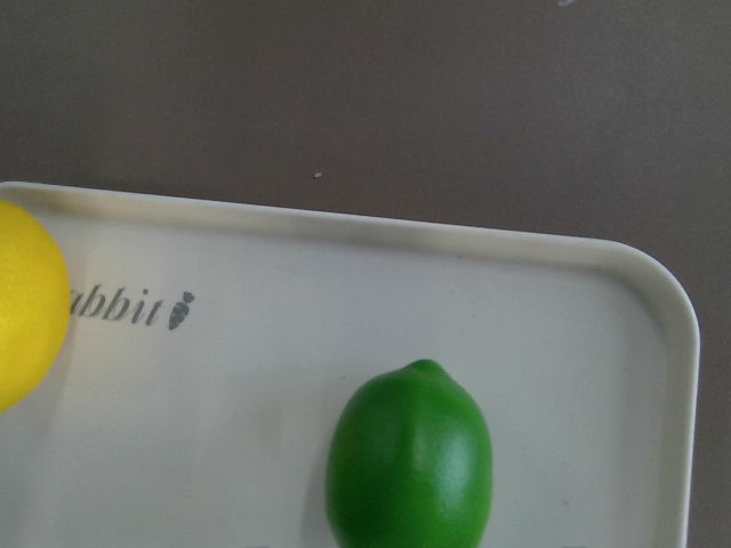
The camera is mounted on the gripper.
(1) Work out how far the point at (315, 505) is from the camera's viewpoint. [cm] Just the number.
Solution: 20.4
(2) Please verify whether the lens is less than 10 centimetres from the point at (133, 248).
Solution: No.
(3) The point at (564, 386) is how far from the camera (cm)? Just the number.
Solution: 19.6
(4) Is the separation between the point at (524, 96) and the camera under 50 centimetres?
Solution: Yes.
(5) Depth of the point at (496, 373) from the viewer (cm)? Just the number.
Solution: 20.0
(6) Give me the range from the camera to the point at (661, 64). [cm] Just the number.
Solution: 20.8
